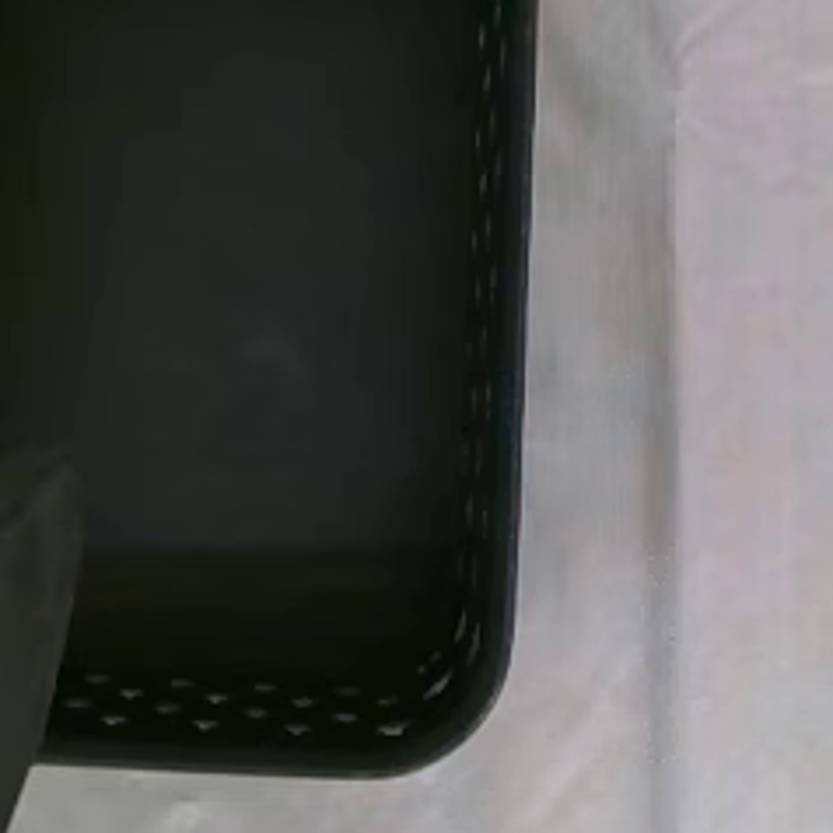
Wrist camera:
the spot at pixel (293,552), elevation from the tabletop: 0.0 centimetres.
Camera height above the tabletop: 31.8 centimetres.
